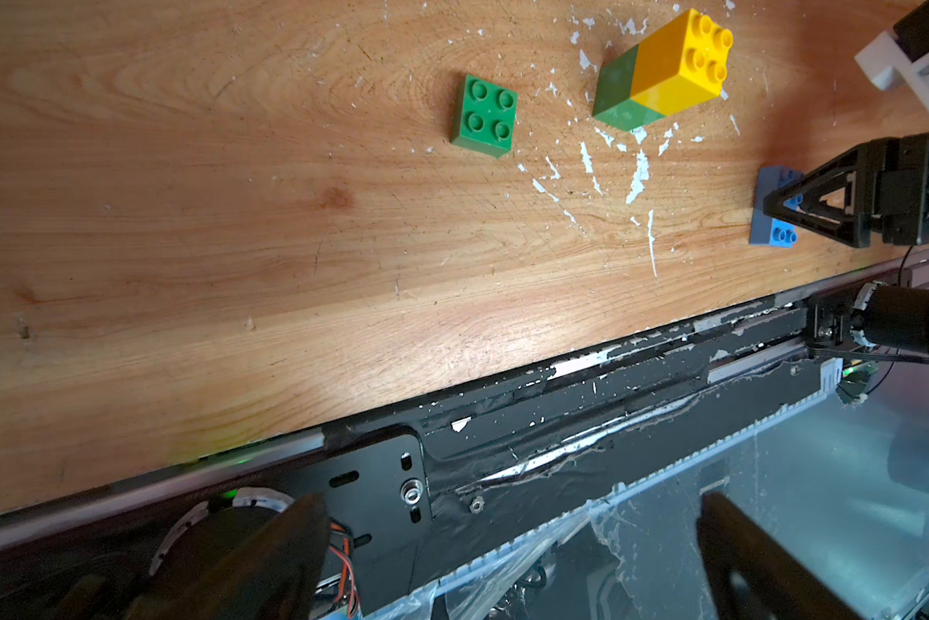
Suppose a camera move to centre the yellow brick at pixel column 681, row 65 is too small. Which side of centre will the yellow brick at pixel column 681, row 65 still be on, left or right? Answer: right
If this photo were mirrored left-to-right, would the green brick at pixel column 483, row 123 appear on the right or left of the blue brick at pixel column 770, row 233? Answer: right
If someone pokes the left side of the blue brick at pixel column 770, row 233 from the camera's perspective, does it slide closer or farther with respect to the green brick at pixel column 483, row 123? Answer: farther
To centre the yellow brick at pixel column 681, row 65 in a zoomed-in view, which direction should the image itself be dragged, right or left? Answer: left
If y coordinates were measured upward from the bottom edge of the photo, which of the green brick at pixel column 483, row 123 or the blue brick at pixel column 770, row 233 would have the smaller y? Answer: the blue brick
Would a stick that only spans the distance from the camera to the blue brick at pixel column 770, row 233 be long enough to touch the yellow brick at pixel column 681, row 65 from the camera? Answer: yes
